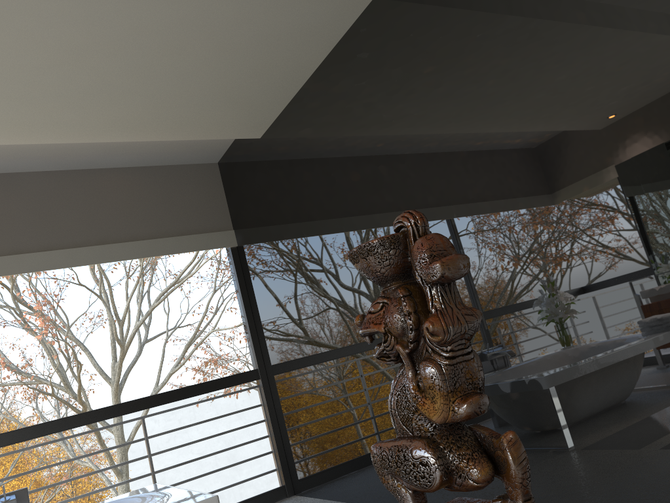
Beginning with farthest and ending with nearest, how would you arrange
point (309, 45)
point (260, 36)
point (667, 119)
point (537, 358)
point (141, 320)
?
point (141, 320) → point (309, 45) → point (260, 36) → point (537, 358) → point (667, 119)

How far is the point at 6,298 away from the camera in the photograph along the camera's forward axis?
602cm

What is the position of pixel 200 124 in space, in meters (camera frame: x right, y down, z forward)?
(-0.94, -0.89, 4.06)

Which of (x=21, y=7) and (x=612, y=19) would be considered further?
(x=21, y=7)

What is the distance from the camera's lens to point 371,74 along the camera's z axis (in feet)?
10.7

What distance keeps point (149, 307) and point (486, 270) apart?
17.9 meters

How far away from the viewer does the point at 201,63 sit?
10.9 feet

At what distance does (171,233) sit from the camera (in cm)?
498

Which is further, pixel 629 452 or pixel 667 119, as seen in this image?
pixel 629 452

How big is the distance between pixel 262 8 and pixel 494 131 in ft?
4.49

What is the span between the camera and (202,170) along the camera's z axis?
5294mm

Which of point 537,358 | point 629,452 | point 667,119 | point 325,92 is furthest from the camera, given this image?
point 325,92

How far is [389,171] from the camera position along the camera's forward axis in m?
3.23

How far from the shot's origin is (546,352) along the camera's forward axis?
2473 mm

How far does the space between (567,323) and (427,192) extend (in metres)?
0.98

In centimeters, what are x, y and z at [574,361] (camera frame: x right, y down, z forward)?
(97, 45, 236)

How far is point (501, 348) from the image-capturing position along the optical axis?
2687 millimetres

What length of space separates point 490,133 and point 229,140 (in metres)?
2.91

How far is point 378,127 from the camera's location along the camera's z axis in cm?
326

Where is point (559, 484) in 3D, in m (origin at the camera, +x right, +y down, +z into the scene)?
(0.96, 1.00, 2.50)

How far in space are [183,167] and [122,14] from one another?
2.51 metres

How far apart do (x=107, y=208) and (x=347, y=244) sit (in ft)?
7.41

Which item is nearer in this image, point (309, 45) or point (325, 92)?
point (309, 45)
